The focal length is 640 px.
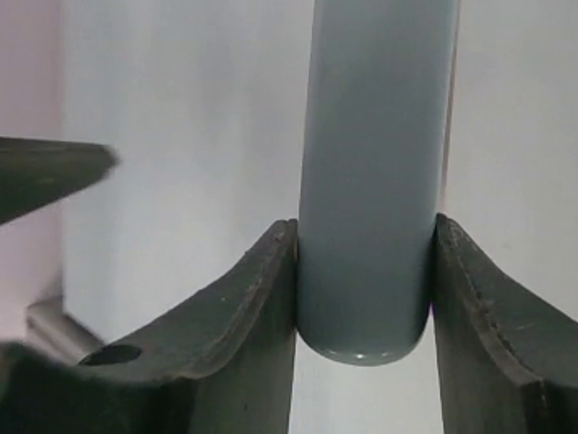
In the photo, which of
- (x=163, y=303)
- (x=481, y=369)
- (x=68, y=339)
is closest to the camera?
(x=481, y=369)

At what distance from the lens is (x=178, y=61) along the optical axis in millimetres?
382

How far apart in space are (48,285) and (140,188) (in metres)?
0.206

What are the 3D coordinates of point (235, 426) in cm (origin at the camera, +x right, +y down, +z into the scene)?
(-0.6, 2.5, 7.9)

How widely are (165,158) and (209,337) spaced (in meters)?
0.334

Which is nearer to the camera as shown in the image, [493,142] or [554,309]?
[554,309]

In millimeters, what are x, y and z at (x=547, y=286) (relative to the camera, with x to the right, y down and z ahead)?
(97, 27, 235)

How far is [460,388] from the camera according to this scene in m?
0.099

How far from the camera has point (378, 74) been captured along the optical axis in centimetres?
12.0

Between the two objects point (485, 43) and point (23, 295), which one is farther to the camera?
point (23, 295)

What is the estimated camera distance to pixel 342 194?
0.409ft

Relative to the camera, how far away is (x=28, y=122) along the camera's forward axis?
52.7 centimetres

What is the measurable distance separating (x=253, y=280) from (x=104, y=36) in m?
0.374

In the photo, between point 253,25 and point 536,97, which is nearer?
point 536,97

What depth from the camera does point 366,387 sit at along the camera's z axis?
1.032 ft

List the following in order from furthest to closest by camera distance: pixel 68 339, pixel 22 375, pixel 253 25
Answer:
pixel 68 339
pixel 253 25
pixel 22 375

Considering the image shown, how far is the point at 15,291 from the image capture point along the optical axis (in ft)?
1.884

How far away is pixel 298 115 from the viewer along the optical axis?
31.8 centimetres

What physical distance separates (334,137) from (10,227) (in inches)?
19.13

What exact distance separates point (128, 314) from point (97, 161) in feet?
0.846

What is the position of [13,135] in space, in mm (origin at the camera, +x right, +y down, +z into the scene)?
(-212, -64, 523)

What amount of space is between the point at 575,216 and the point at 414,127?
12.9cm

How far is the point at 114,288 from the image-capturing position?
48.1 centimetres
